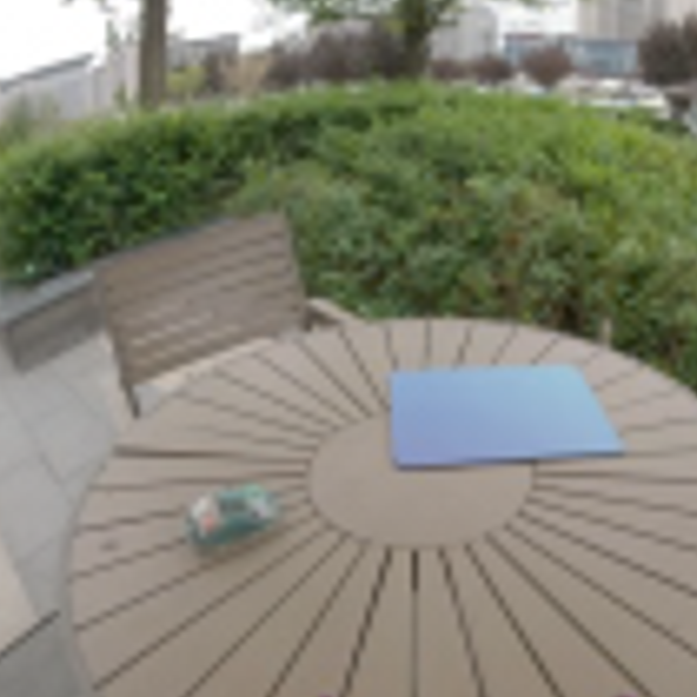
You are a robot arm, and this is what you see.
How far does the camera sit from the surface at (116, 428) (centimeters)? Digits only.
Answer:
227.1
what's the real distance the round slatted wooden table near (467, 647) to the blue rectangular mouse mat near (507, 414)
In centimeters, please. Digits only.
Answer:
33.4
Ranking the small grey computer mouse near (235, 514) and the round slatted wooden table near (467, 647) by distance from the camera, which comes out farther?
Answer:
small grey computer mouse
